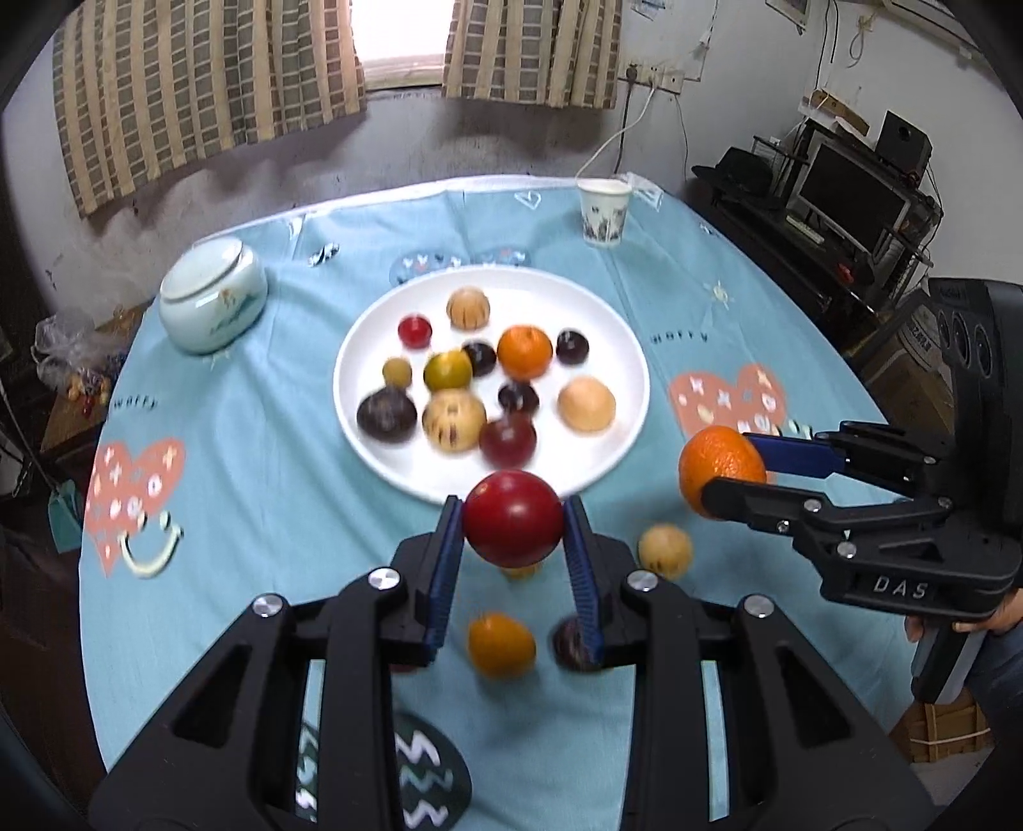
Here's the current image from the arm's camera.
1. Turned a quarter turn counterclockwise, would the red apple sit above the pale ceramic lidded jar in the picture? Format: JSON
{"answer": "yes"}
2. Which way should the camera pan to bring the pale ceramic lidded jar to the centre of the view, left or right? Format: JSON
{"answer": "left"}
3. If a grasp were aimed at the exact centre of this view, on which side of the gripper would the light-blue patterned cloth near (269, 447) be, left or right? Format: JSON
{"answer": "left"}
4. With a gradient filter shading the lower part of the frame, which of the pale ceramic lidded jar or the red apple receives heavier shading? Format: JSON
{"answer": "the red apple"}
